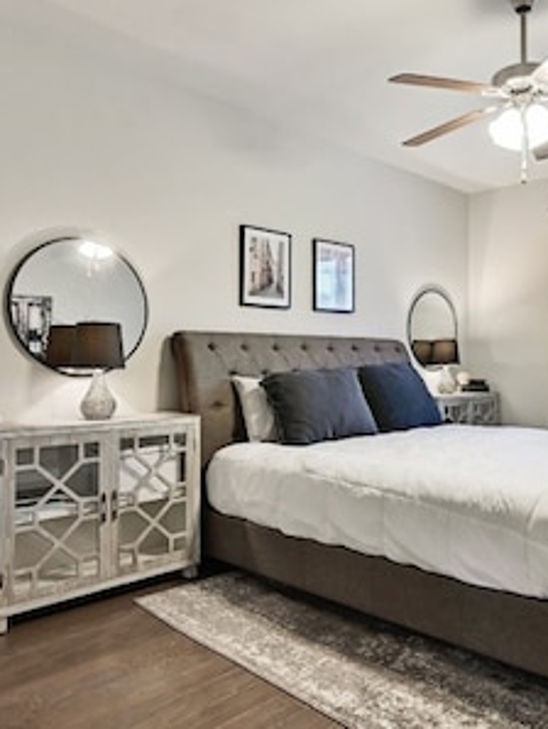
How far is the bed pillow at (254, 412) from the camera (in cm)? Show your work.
Opposite edges: (246, 375), (264, 442)
Actual size: about 38.9 cm
Size in pixels = sqrt((264 - 246)^2 + (442 - 375)^2) = 69 px
Focal length: about 640 px
Depth = focal length * actual size / size in pixels = 640 * 38.9 / 69 = 360.8 cm
